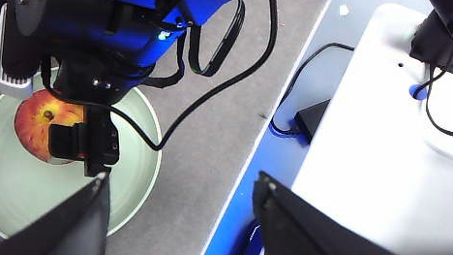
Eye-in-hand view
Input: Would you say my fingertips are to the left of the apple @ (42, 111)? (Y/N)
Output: N
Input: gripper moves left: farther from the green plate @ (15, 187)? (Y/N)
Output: N
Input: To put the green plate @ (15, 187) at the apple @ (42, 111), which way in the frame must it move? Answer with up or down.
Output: Up
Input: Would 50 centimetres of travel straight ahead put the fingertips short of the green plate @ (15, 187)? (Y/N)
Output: N
